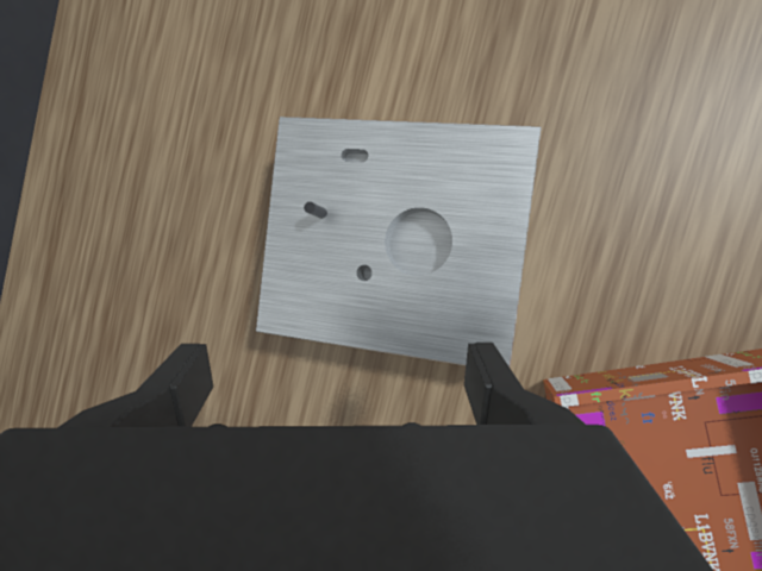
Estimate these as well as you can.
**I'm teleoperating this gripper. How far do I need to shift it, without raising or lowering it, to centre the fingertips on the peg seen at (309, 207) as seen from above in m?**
0.07 m.

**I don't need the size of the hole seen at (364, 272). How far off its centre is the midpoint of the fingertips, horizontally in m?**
0.03 m.

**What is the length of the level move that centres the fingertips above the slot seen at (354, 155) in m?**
0.09 m.

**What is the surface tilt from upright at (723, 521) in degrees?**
90°.

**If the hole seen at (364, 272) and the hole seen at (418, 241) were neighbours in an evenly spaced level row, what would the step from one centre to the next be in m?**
0.03 m.

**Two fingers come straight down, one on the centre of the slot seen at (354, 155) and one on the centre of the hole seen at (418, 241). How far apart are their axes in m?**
0.05 m.

